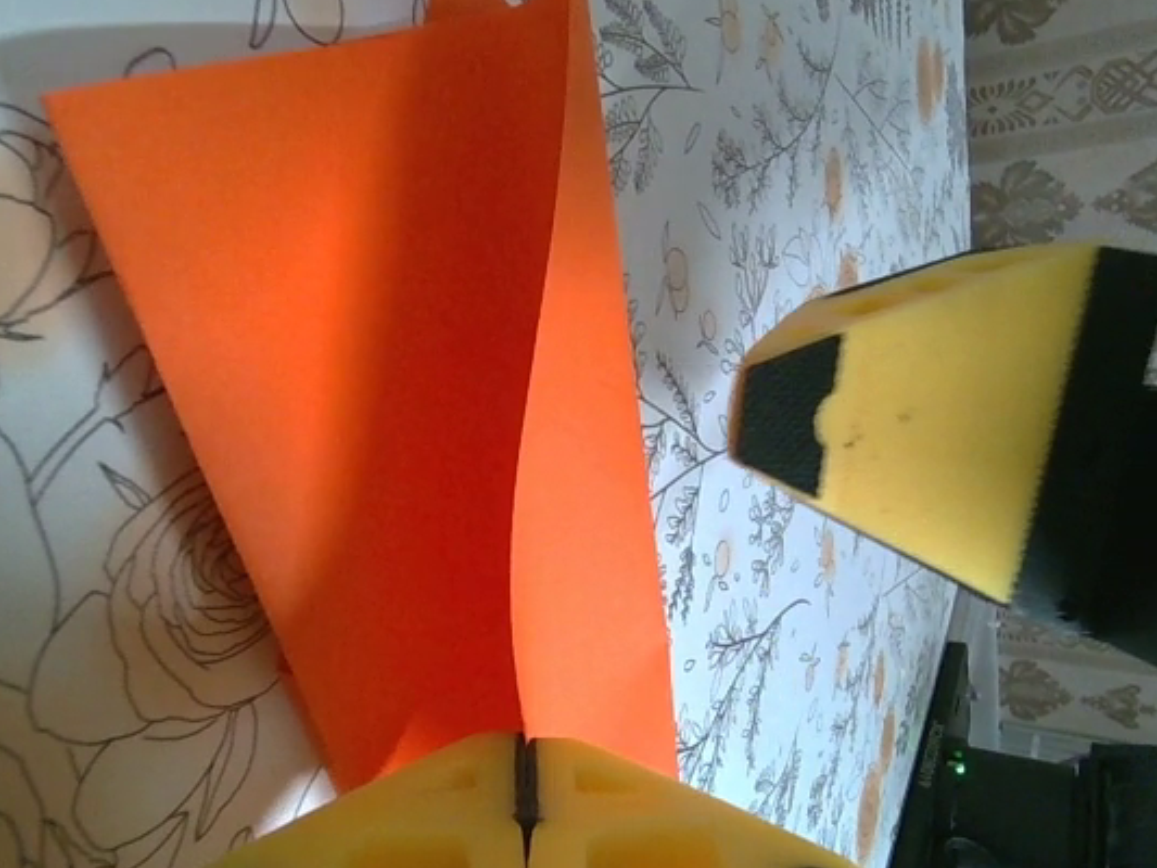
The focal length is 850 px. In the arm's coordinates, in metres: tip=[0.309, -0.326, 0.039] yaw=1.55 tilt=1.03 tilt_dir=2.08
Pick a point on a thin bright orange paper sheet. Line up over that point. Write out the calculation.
Thin bright orange paper sheet: at (359, 235)
Going straight down, the gripper lands at: (434, 758)
Gap right in the picture: about -0.010 m
Gap up in the picture: about 0.061 m
Picture right, in the arm's axes = (cos(yaw), sin(yaw)) = (cos(1.55), sin(1.55)) = (0.021, 1.000)
Picture up, in the arm's axes = (-sin(yaw), cos(yaw)) = (-1.000, 0.021)
Move = gap right * picture right + gap up * picture up = -0.010 * (0.021, 1.000) + 0.061 * (-1.000, 0.021) = (-0.061, -0.009) m
Goal = tip + move = (0.309, -0.326) + (-0.061, -0.009) = (0.248, -0.335) m
Distance to move = sqrt((-0.061)^2 + (-0.009)^2) = 0.062 m
Already lined up (within 0.02 m)? 0.062 >= 0.02, so no
